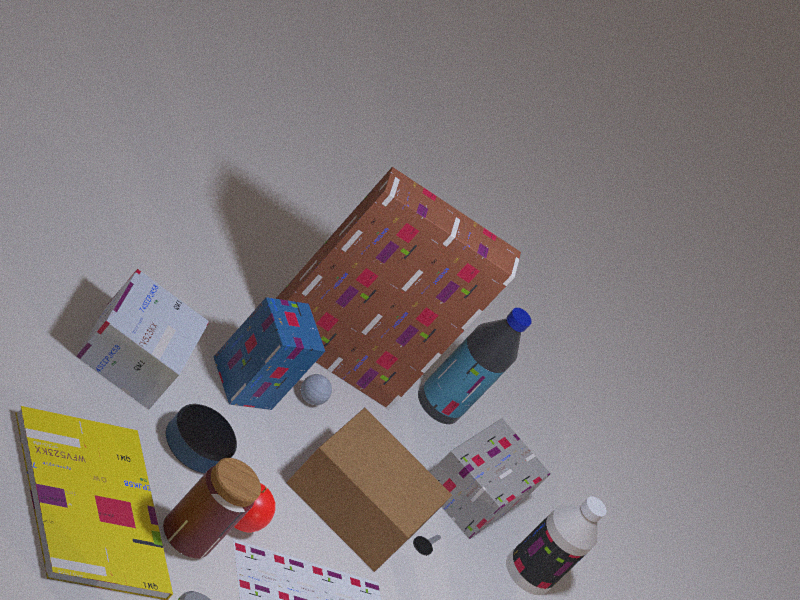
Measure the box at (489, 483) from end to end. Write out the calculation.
Real size ≈ 11.1 cm
Endpoints: (457, 446), (512, 509)
Size in pixels = √((512 - 457)² + (509 - 446)²) = 84 px
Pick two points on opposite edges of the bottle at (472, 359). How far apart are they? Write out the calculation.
Real size ≈ 6.4 cm
Endpoints: (459, 346), (495, 381)
Size in pixels = √((495 - 459)² + (381 - 346)²) = 50 px
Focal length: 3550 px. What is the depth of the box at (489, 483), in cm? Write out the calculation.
Depth = focal length · real size / size in pixels = 3550 · 11.1 / 84 = 469.1 cm
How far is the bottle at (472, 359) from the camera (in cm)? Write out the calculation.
Depth = focal length · real size / size in pixels = 3550 · 6.4 / 50 = 454.4 cm
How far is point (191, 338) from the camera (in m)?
4.316
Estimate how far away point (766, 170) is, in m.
5.467
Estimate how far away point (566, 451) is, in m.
4.731
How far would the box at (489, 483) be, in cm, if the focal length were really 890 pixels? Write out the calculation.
Depth = focal length · real size / size in pixels = 890 · 11.1 / 84 = 117.6 cm
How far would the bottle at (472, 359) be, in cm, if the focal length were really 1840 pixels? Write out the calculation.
Depth = focal length · real size / size in pixels = 1840 · 6.4 / 50 = 235.5 cm
